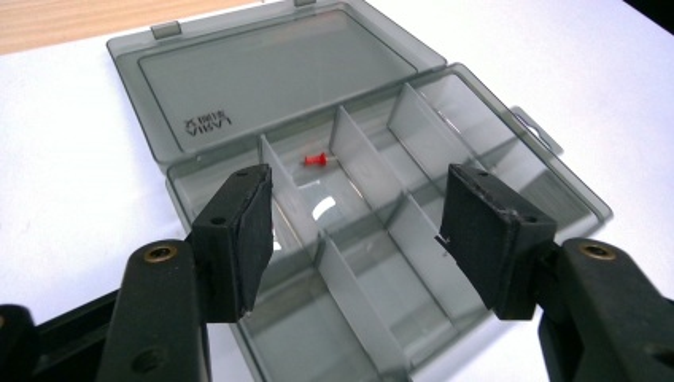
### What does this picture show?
An open, clear grey plastic box with several compartments sits between two black gripper fingers, with a small red push pin in one compartment.

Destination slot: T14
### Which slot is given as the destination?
T14

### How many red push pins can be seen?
One

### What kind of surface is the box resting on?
A plain white surface

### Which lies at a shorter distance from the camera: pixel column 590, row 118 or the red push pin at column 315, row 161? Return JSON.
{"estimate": "red push pin at column 315, row 161"}

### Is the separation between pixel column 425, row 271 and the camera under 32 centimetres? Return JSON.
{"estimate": true}

